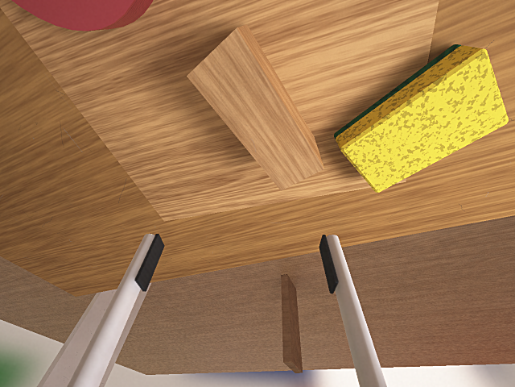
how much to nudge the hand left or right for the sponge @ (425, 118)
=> It comes to 12.0 centimeters to the right.
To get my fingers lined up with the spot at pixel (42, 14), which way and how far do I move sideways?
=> 11.9 centimeters to the left to line up with the spot at pixel (42, 14).
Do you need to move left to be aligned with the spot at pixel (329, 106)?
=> no
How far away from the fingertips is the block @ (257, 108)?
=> Around 7.6 centimeters to the block @ (257, 108).
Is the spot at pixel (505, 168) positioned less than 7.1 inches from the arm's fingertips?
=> no
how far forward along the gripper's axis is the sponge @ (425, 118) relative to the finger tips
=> Roughly 8.2 centimeters.
